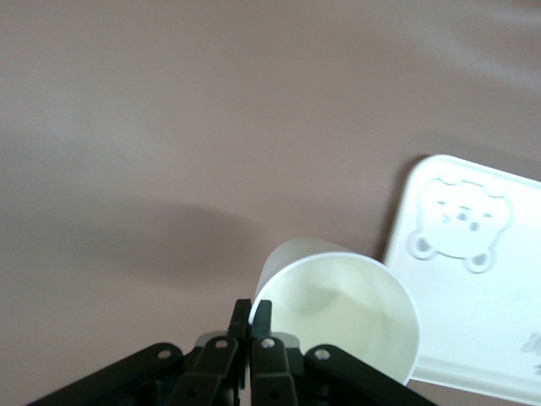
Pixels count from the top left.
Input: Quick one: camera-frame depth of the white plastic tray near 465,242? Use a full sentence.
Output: Measured from the camera, the white plastic tray near 465,242 is 324 millimetres away.
